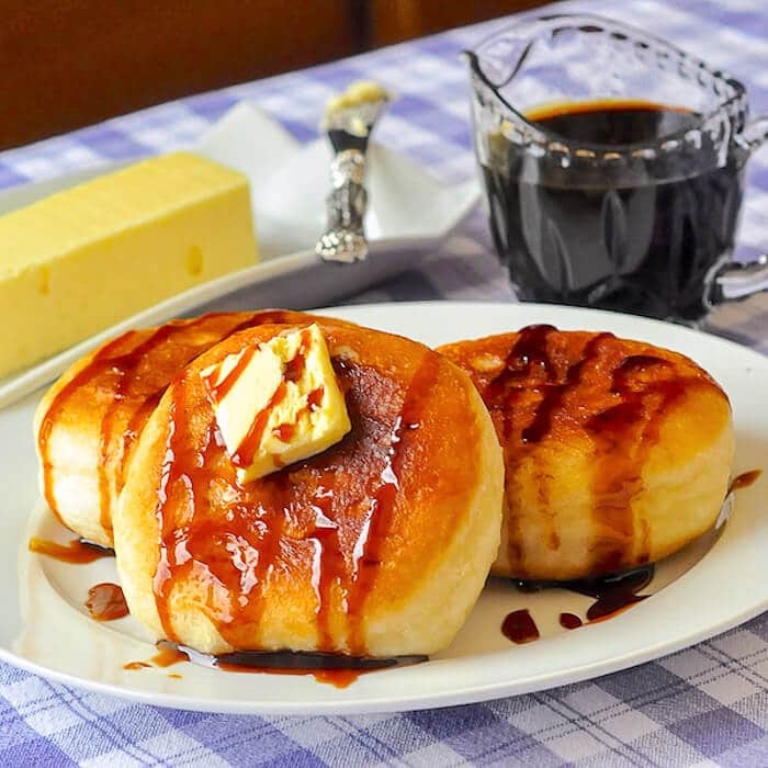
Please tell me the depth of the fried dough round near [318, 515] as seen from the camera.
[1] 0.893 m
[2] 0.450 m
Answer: [2]
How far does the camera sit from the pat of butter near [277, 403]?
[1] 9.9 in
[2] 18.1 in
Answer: [2]
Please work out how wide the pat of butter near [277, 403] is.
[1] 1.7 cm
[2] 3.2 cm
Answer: [2]
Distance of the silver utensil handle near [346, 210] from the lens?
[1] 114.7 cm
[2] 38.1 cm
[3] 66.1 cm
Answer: [3]
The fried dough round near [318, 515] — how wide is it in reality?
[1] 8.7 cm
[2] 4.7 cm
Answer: [1]
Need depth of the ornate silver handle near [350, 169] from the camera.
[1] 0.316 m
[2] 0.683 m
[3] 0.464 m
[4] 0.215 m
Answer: [2]
